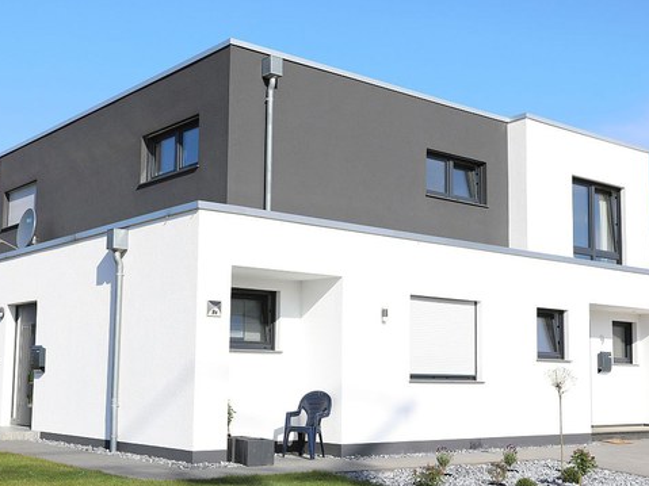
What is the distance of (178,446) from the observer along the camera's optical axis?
11365 millimetres

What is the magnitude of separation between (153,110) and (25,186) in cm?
543

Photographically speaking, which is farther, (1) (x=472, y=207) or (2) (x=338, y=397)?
(1) (x=472, y=207)

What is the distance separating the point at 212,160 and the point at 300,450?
14.3 feet

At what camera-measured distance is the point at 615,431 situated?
16.8m

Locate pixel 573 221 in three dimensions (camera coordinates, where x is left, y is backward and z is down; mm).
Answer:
(-4839, -18140, -421)

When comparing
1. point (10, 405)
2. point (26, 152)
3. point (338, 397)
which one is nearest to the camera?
point (338, 397)

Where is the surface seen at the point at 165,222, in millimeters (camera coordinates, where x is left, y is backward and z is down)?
(2079, -12106, -267)

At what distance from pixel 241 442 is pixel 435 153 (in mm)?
6978

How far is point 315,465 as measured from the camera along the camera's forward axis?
456 inches

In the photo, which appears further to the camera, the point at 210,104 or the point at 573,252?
the point at 573,252

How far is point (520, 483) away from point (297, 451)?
4.04 m

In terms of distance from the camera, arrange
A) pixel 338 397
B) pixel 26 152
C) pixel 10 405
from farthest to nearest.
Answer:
1. pixel 26 152
2. pixel 10 405
3. pixel 338 397

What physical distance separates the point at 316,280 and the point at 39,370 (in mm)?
4817

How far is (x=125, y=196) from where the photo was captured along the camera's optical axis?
15.6 metres

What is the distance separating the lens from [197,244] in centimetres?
1149

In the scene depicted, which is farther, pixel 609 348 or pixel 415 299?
pixel 609 348

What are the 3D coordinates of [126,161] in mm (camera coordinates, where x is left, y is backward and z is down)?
(3355, -15641, -1379)

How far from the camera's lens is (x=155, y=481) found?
31.5ft

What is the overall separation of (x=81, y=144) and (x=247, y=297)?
5.73 m

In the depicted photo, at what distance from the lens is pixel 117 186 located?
51.8 feet

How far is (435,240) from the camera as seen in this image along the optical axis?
14.0 m

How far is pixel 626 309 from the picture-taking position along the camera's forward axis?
17466mm
